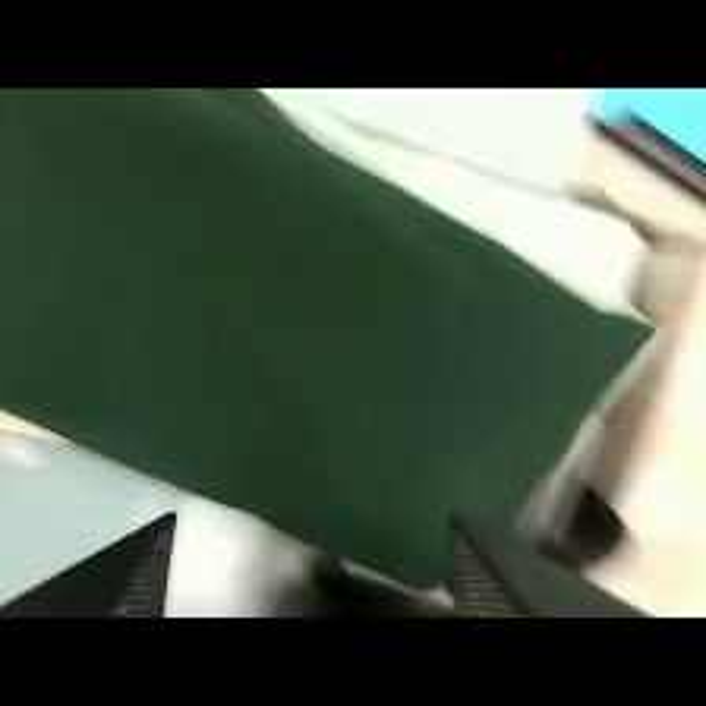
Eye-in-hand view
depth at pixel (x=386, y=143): 421 mm
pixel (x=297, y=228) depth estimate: 408 mm
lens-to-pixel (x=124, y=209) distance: 395 mm
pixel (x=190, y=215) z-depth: 399 mm
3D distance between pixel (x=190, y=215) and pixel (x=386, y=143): 122 mm
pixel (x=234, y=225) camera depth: 404 mm
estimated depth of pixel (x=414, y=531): 452 mm
